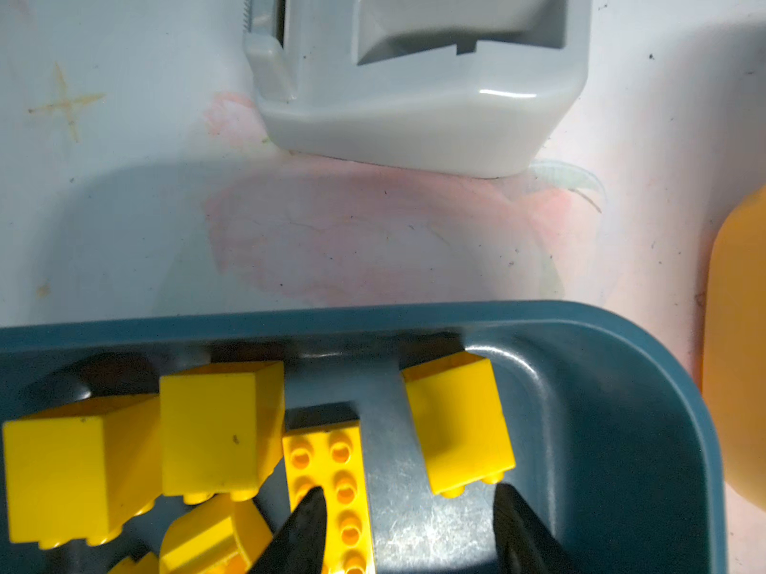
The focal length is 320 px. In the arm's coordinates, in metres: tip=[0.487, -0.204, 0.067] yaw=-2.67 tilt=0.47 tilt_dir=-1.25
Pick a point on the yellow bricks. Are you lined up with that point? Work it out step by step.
Yellow bricks: pixel (220, 427)
Going straight down, the gripper lands at: (398, 428)
Offset right in the picture ≈ -0.063 m
Offset up in the picture ≈ 0.012 m
Picture right, in the arm's axes = (cos(yaw), sin(yaw)) = (cos(-2.67), sin(-2.67)) = (-0.891, -0.454)
Picture up, in the arm's axes = (-sin(yaw), cos(yaw)) = (0.454, -0.891)
Move = offset right × picture right + offset up × picture up = -0.063 × (-0.891, -0.454) + 0.012 × (0.454, -0.891) = (0.062, 0.018) m
Goal = tip + move = (0.487, -0.204) + (0.062, 0.018) = (0.549, -0.186) m
Length of the move = √(0.062² + 0.018²) = 0.065 m
Lined up (within 0.02 m)? 0.065 ≥ 0.02, so no
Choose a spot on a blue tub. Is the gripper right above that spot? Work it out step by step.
Blue tub: pixel (608, 328)
Going straight down, the gripper lands at: (398, 428)
Offset right in the picture ≈ 0.052 m
Offset up in the picture ≈ 0.045 m
Picture right, in the arm's axes = (cos(yaw), sin(yaw)) = (cos(-2.67), sin(-2.67)) = (-0.891, -0.454)
Picture up, in the arm's axes = (-sin(yaw), cos(yaw)) = (0.454, -0.891)
Move = offset right × picture right + offset up × picture up = 0.052 × (-0.891, -0.454) + 0.045 × (0.454, -0.891) = (-0.026, -0.064) m
Goal = tip + move = (0.487, -0.204) + (-0.026, -0.064) = (0.461, -0.268) m
Length of the move = √((-0.026)² + (-0.064)²) = 0.069 m
Lined up (within 0.02 m)? 0.069 ≥ 0.02, so no
